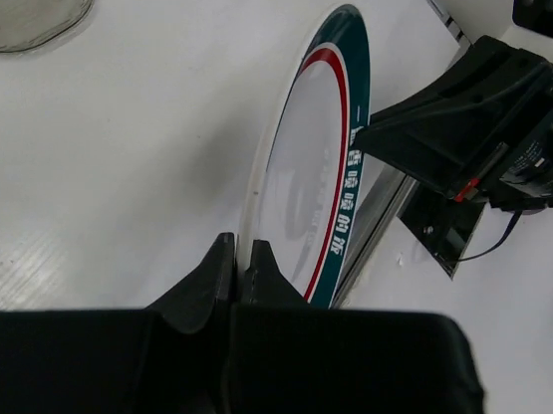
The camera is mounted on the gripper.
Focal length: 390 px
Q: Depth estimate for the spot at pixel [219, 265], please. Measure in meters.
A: 0.109 meters
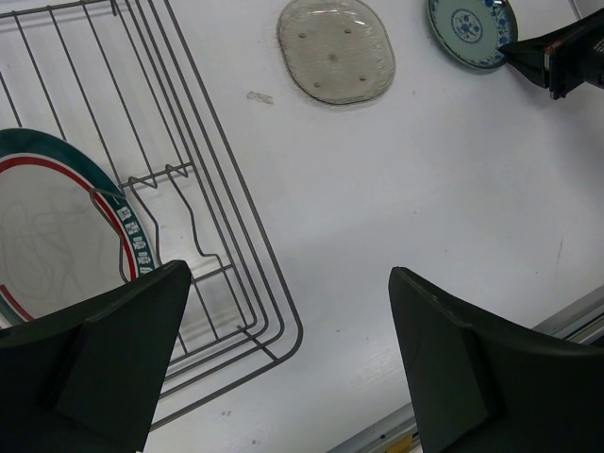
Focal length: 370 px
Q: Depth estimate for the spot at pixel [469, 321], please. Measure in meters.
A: 0.087 meters
